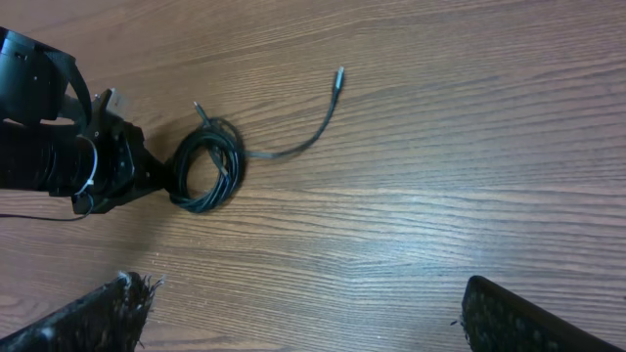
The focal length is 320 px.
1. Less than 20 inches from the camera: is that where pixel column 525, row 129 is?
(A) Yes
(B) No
A
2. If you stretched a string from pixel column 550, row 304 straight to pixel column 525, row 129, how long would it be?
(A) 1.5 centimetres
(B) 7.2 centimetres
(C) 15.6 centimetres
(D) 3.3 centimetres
C
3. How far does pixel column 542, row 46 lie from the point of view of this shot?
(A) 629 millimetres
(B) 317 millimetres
B
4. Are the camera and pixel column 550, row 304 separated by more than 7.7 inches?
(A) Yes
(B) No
A
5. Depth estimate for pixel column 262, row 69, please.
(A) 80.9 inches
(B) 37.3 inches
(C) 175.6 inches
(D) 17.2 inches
D
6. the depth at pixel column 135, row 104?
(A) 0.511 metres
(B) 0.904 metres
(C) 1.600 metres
A
